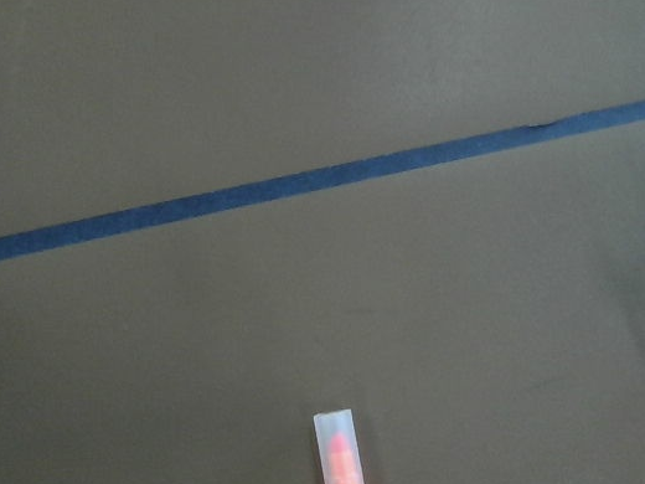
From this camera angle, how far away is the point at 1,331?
0.802 feet

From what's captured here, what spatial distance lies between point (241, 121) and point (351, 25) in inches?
2.92

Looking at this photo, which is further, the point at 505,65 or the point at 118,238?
the point at 505,65

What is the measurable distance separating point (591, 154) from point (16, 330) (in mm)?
272

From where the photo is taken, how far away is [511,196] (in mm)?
270

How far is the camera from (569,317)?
0.258 m

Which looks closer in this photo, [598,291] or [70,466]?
[70,466]

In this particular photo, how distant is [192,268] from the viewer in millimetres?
255

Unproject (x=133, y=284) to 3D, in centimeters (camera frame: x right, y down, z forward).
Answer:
(-8.1, 1.8, 25.2)

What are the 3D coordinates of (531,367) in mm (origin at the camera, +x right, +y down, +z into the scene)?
(93, 56, 252)

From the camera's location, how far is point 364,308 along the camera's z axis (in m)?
0.255

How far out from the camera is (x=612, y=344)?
0.257 m

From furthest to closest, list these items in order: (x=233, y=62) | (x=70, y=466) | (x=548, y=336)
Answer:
1. (x=233, y=62)
2. (x=548, y=336)
3. (x=70, y=466)

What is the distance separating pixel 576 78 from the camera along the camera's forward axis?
287mm

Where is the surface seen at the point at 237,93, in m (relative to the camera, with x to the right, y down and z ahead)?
(-0.040, -0.070, 0.275)

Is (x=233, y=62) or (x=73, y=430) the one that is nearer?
(x=73, y=430)

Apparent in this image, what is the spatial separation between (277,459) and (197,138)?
0.479ft

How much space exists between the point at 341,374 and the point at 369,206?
77mm

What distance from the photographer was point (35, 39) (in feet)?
0.903

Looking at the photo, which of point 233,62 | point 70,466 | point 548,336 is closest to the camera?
point 70,466

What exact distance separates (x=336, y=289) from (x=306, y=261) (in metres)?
0.018

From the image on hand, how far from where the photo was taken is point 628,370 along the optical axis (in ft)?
0.834
